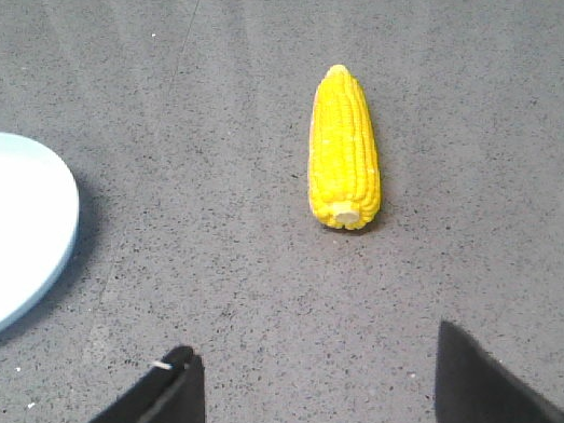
- Forward gap along the gripper's pointing direction between gripper tips and the plate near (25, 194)? Use cm. Round it. Leave out the unit.
= 29
- How far must the arm move sideways so the gripper is aligned with the plate? Use cm. Round it.
= left: 22
